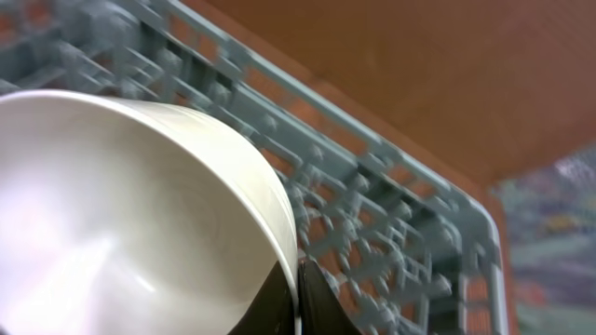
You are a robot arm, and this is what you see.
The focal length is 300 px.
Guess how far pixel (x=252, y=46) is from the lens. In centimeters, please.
46.7 centimeters

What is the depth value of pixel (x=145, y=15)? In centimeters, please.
30.6 centimeters

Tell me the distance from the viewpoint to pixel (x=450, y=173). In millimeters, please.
519 millimeters

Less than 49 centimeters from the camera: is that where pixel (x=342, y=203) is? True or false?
True

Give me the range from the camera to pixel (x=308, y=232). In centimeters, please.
31.6 centimeters

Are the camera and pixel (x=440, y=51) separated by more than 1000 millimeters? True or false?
False

